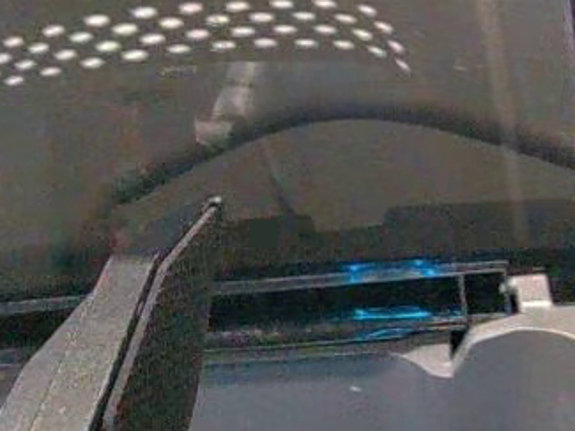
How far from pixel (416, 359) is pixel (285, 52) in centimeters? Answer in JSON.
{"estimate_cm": 15.2}
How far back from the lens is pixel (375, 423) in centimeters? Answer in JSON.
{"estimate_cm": 34.8}
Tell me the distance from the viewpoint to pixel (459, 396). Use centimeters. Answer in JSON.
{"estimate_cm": 31.5}
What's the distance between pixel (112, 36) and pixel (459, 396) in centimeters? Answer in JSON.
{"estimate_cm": 23.6}
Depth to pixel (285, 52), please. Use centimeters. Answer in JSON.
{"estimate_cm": 33.3}
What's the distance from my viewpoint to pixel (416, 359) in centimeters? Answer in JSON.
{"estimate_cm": 32.1}
